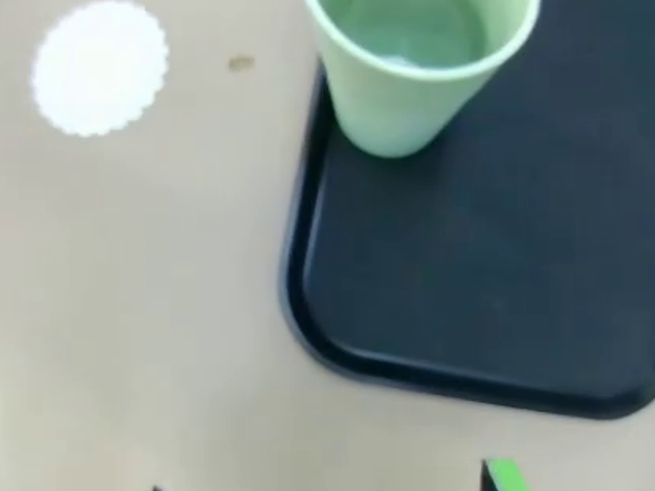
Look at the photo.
Depth of the spot at pixel [259, 149] from the viewer? Give it in m. Number only. Answer: 0.348
How much distance separates the camera from the tray at [534, 234]? Give it in m. Number only. Answer: 0.340
What depth does the camera see the bare coaster at [100, 65] at? Give it in m. Number only. Answer: 0.354
